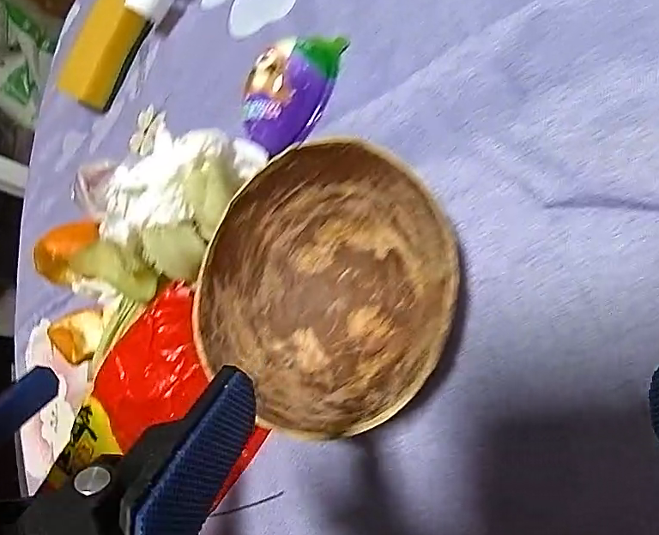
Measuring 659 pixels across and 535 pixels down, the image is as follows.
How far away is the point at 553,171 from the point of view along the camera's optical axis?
16.6 centimetres

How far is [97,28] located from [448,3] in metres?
0.300

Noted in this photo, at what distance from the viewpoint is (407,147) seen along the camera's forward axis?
8.02 inches

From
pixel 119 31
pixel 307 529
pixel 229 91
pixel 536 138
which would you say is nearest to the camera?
pixel 536 138

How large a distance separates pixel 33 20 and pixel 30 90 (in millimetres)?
200

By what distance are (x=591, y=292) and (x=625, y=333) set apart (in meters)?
0.017

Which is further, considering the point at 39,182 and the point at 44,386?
the point at 39,182

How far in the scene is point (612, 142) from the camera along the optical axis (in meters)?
0.155

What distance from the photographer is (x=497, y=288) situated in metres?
0.172

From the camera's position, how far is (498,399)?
0.164 meters

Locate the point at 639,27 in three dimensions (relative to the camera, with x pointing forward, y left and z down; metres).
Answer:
(0.153, -0.110, -0.088)

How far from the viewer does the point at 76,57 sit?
0.377 meters

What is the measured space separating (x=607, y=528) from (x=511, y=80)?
0.163 m

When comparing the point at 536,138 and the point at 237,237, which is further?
the point at 237,237

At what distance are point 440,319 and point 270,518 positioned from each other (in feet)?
0.403

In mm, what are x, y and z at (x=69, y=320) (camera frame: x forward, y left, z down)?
(305, 166, 35)

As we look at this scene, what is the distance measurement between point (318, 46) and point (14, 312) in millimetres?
1833

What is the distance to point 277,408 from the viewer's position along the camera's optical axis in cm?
18.4

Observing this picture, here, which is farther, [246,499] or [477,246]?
[246,499]

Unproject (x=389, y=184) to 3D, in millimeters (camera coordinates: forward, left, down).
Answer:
(187, -21, -30)

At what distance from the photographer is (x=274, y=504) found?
0.212 m

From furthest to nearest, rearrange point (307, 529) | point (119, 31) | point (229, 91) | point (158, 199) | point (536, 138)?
point (119, 31) > point (229, 91) > point (158, 199) > point (307, 529) > point (536, 138)

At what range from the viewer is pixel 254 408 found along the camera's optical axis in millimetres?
118
